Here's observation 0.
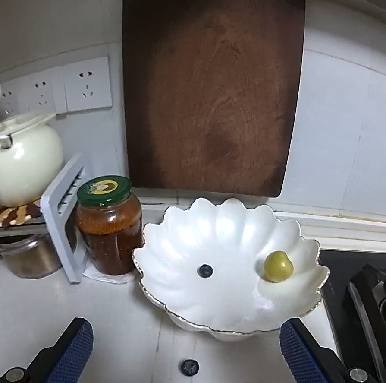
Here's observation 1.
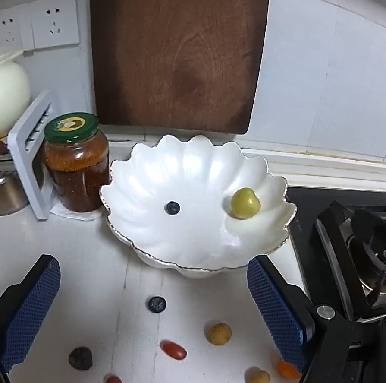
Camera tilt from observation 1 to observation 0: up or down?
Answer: Up.
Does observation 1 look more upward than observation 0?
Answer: No.
